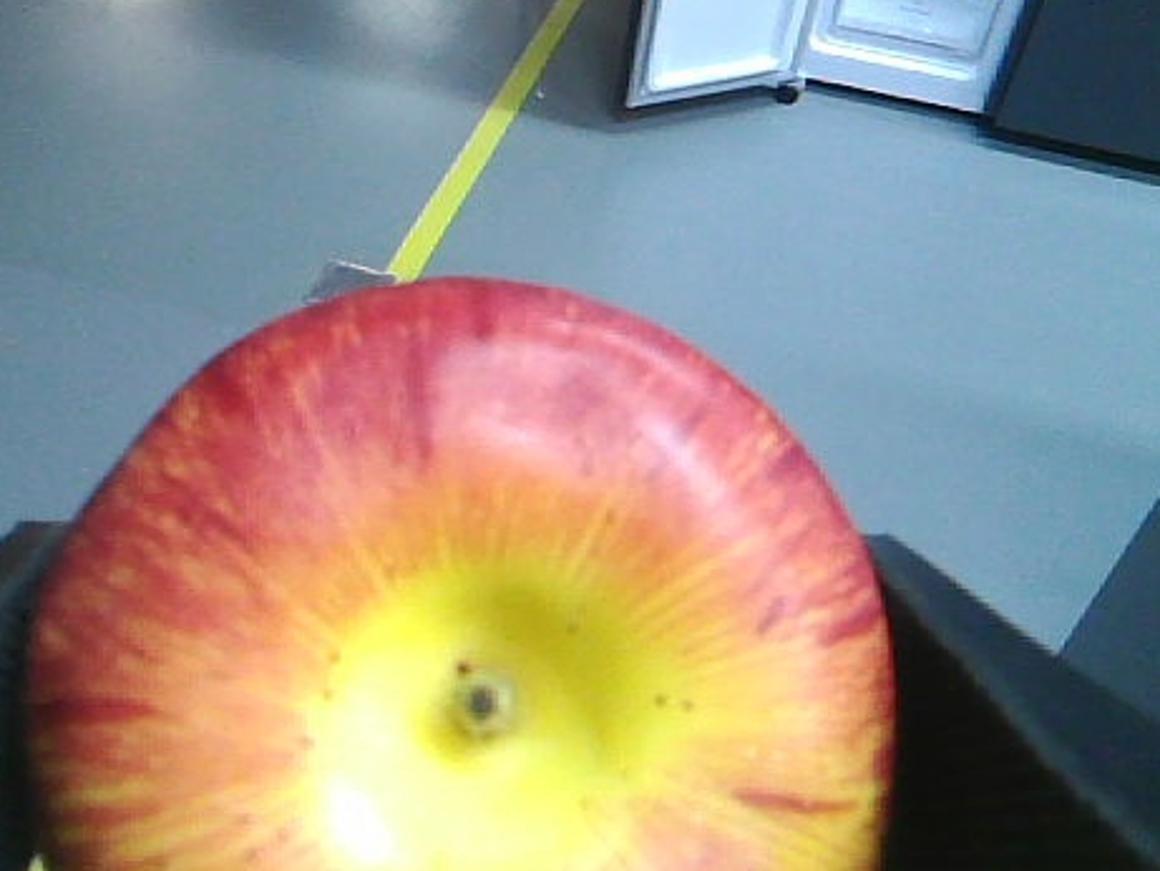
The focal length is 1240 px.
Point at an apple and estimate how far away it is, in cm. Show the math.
Pixel: (464, 623)
Edges: (41, 615), (881, 615)
Size in pixels = 881 − 41 = 840 px
True size ≈ 6.8 cm
Depth = focal length × true size ÷ size in pixels = 1240 × 6.8 ÷ 840 = 10.0 cm
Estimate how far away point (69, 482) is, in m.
1.645
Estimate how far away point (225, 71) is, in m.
2.490
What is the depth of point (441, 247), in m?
2.080
